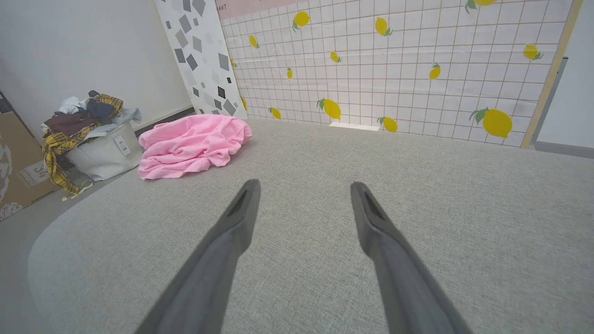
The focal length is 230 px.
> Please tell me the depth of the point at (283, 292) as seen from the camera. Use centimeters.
19.2 cm
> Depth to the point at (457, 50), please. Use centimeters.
65.8 cm
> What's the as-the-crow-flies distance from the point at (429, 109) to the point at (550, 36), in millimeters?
334 mm
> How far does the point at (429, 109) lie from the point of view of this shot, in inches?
30.8 in
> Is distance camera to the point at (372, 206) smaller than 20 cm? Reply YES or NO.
YES
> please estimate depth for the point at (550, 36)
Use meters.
0.533 m
